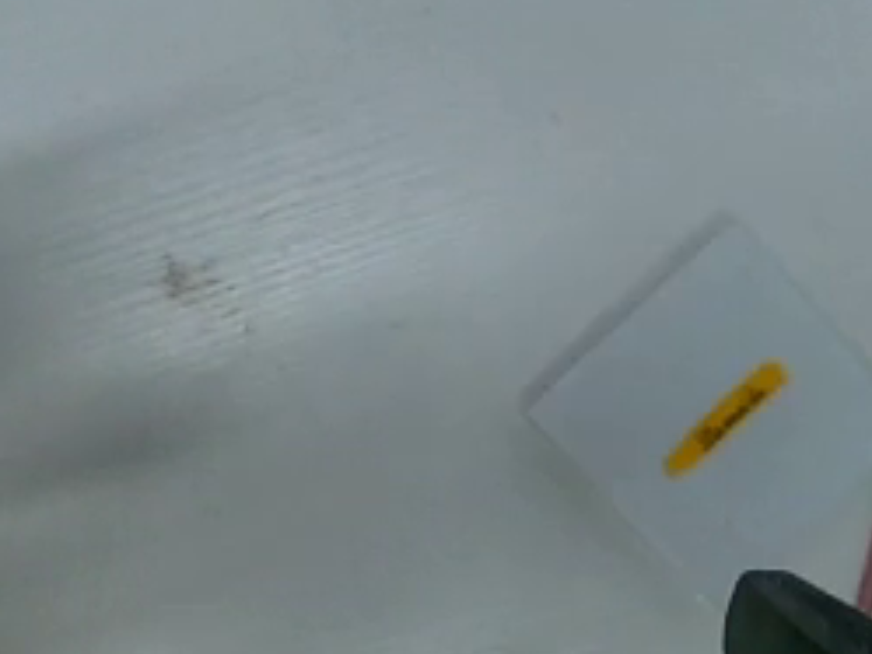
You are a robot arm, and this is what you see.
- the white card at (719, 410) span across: 7.4 centimeters
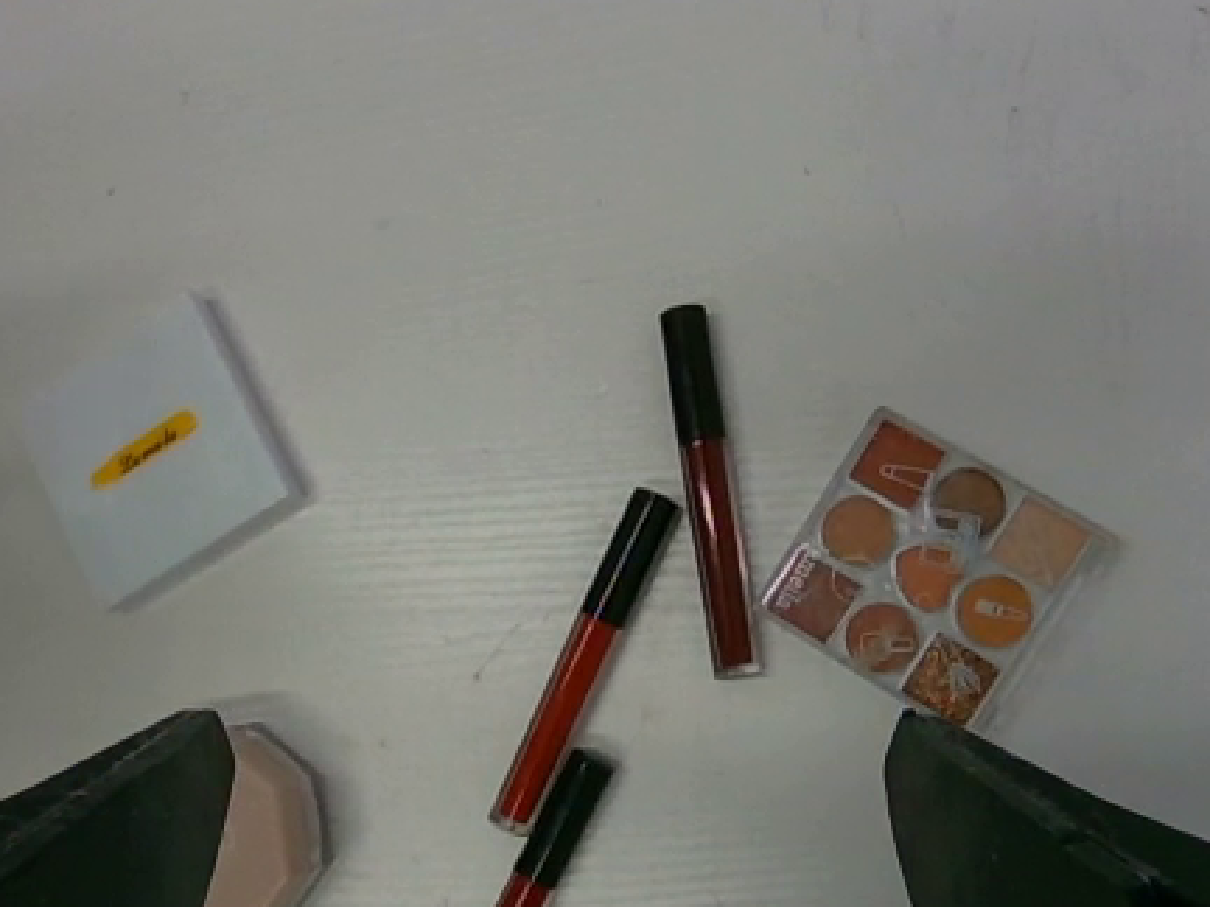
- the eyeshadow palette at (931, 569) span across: 6.7 centimeters
